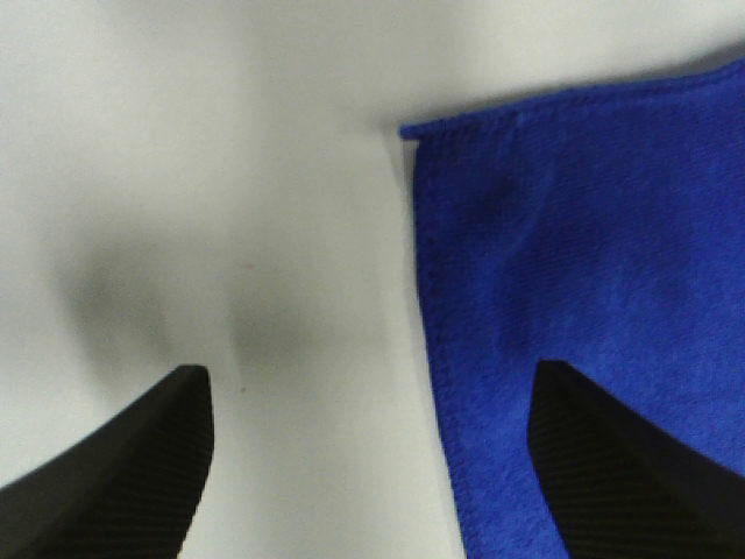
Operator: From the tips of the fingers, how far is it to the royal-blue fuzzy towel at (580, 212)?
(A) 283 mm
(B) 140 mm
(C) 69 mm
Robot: C
